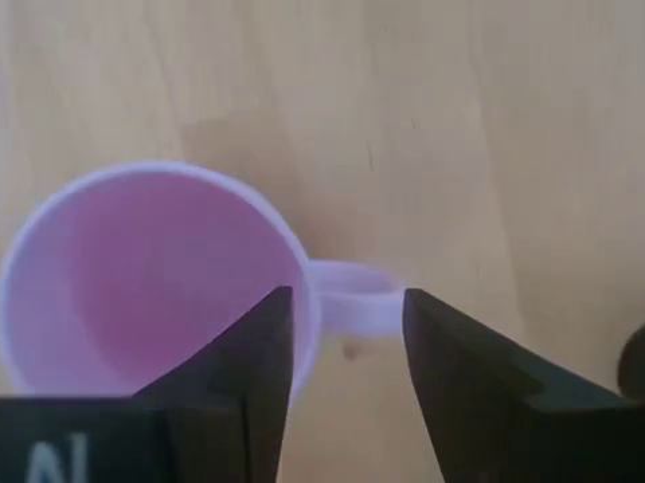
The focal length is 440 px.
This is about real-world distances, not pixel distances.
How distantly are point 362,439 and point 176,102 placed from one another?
18.6cm

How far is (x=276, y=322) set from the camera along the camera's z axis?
0.082m

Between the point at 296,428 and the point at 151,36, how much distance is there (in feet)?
0.638

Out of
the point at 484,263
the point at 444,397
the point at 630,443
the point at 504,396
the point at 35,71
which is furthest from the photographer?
the point at 484,263

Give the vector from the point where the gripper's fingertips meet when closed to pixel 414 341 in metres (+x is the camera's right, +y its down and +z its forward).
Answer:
(0.011, 0.003, -0.014)

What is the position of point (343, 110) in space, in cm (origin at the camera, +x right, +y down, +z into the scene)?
(0.9, -6.0, 19.9)

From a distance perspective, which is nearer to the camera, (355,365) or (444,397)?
(444,397)

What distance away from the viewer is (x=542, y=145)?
0.212 meters

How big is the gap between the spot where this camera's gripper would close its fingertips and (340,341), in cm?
10.8

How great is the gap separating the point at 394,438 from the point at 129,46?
224mm

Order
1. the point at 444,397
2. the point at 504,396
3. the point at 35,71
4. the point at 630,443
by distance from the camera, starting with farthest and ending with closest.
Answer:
the point at 35,71 → the point at 444,397 → the point at 504,396 → the point at 630,443

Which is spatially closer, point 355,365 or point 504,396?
point 504,396

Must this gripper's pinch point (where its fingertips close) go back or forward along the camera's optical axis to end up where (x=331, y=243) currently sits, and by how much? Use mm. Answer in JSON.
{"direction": "forward", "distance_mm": 97}

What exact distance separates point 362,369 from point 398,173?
0.098 meters

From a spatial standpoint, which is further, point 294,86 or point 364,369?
point 364,369

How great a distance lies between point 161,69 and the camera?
0.187m

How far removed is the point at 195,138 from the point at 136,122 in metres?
0.026

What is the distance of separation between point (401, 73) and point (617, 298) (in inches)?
6.38

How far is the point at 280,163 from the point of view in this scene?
7.81 inches

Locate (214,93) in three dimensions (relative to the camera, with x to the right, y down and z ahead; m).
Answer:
(-0.048, -0.066, 0.191)

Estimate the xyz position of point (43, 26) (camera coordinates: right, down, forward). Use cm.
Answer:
(-11.8, -9.1, 17.9)

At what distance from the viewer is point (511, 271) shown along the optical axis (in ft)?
0.717

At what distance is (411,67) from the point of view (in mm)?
200

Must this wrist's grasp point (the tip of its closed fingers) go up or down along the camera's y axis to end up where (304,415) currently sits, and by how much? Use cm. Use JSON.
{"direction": "down", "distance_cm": 6.8}

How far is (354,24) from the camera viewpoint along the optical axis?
0.637ft

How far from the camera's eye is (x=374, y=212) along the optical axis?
0.206 m

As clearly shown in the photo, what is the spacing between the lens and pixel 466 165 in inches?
8.22
